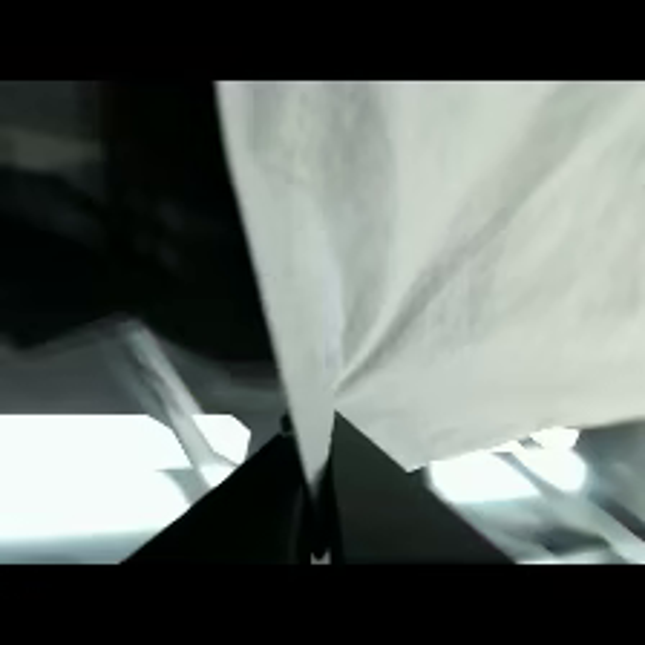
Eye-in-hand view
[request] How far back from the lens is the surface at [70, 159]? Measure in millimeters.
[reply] ~169 mm
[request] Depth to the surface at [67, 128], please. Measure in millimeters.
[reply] ~168 mm
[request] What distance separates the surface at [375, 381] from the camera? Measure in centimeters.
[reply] ~24 cm
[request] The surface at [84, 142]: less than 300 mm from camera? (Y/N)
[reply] Y
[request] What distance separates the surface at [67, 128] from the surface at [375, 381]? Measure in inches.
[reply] ~5 in
